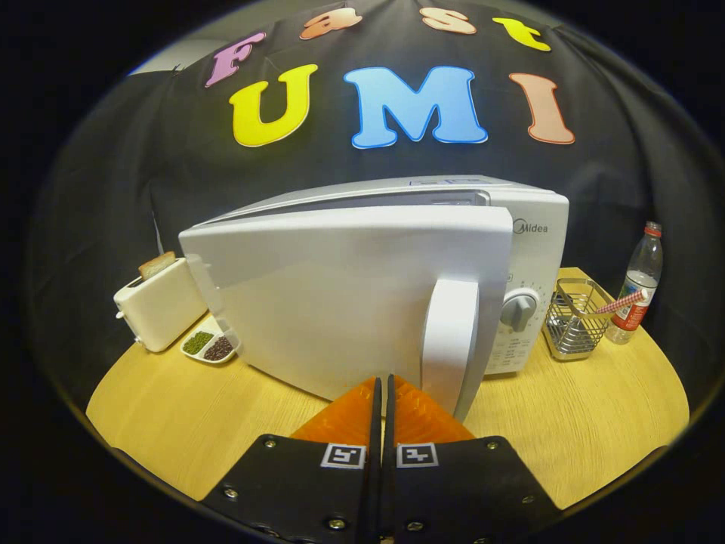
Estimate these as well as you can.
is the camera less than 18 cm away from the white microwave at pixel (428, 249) yes
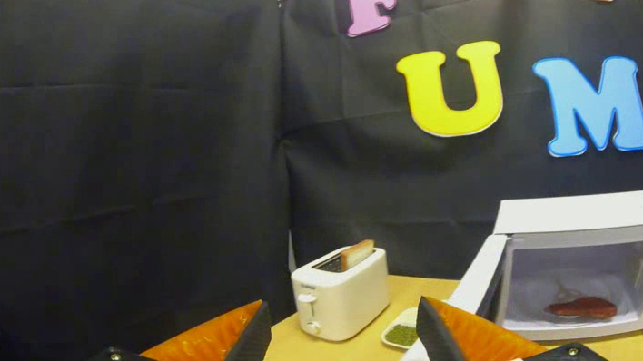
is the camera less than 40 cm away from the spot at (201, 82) no
